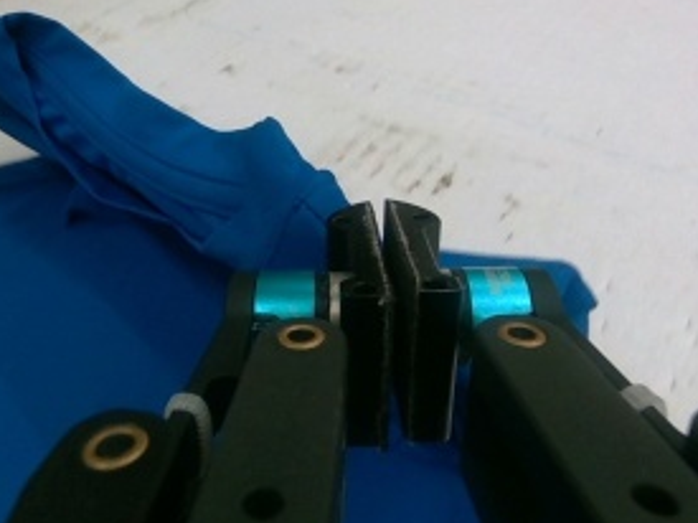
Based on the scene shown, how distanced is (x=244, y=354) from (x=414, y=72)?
0.929ft

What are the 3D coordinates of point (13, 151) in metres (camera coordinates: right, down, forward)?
(-0.201, -0.066, 0.317)

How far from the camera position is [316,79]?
33.4 cm

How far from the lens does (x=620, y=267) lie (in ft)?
0.72

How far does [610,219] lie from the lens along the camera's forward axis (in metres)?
0.24

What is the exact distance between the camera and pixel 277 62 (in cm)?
35.4

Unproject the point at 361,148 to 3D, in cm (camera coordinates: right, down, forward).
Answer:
(0.6, -5.8, 28.2)

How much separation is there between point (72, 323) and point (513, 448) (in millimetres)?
196

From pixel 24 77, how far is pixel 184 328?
0.380 ft

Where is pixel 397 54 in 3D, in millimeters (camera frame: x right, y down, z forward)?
(30, -130, 345)

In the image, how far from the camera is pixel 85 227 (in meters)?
0.26

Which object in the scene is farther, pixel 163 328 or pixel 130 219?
pixel 130 219

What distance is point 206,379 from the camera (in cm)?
7.4

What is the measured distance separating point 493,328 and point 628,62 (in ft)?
0.99

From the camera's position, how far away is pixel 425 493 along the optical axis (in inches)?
6.22

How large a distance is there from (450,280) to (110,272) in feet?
0.61

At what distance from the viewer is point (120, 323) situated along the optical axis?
20.9 cm

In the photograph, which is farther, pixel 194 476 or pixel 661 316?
pixel 661 316

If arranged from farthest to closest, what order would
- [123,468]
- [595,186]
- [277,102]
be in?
[277,102]
[595,186]
[123,468]

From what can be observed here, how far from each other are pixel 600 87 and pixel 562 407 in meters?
0.29

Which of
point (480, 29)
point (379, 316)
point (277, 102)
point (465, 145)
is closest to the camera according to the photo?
point (379, 316)

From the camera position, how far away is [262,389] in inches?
2.49
